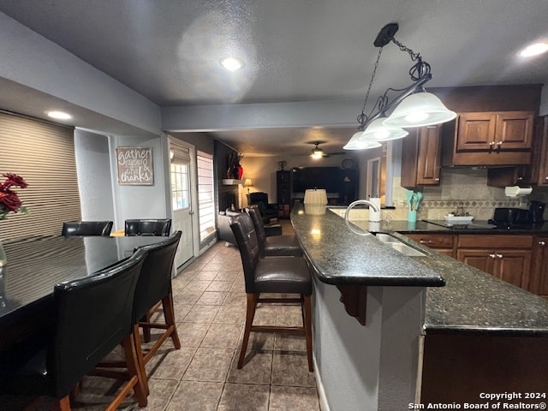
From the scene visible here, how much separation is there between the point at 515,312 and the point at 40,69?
296cm

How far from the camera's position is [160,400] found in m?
1.48

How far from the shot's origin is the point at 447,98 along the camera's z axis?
2564 mm

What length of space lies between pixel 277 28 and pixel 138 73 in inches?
57.1

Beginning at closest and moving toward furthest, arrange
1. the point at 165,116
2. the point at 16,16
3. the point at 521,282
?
the point at 16,16, the point at 521,282, the point at 165,116

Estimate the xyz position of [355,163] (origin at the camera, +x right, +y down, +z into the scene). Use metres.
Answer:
(2.83, -1.44, 7.91)

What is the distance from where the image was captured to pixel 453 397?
0.77 meters

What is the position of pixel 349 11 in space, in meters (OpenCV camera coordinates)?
(0.46, -1.18, 1.39)

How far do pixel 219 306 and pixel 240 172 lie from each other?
14.6 ft

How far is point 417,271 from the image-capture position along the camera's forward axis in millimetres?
688

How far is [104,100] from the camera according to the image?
2.17 meters

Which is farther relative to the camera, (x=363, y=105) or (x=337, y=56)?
(x=363, y=105)

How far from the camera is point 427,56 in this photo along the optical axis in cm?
190

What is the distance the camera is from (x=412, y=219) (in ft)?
9.34

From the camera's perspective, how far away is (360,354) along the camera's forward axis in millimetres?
856

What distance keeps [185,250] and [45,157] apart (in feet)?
6.94

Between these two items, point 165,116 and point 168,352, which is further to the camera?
point 165,116

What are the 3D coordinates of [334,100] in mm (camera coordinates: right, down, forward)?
(767, -1333, 2904)

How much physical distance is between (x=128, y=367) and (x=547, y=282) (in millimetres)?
3807

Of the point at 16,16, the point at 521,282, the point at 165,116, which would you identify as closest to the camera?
the point at 16,16

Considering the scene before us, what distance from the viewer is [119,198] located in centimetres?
327

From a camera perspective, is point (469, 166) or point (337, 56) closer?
point (337, 56)

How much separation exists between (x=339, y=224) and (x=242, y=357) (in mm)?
1225
